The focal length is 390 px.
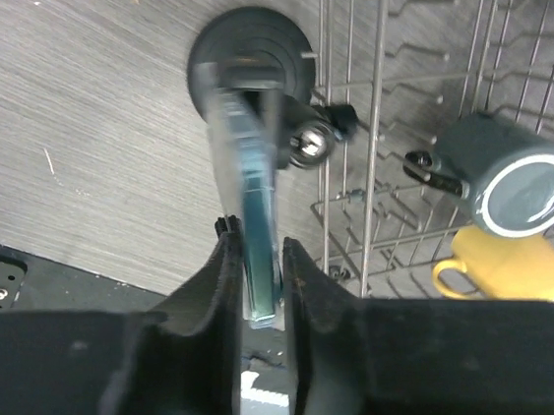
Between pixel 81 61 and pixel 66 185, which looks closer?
pixel 81 61

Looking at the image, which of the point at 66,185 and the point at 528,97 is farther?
the point at 528,97

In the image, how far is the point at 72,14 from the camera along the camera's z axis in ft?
0.933

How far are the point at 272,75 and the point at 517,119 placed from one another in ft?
1.195

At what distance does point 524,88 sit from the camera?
39.9cm

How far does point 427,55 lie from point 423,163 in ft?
0.349

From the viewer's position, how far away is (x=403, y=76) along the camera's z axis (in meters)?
0.370

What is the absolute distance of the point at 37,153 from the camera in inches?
12.86

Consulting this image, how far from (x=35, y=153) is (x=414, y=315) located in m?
0.369

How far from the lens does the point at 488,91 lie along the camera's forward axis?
391 millimetres

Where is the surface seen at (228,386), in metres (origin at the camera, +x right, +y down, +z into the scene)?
(-0.010, 0.038, 0.082)

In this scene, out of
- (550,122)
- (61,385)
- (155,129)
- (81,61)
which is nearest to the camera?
(61,385)

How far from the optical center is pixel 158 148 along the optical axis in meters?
0.350

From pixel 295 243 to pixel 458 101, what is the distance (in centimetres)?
33.8

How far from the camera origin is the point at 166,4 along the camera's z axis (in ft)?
0.972

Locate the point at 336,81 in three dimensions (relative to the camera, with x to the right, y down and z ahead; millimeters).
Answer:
(55, -118, 359)

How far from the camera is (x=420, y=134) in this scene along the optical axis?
404mm

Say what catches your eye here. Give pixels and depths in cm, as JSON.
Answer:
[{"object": "phone stand", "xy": [250, 46], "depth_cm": 31.7}]
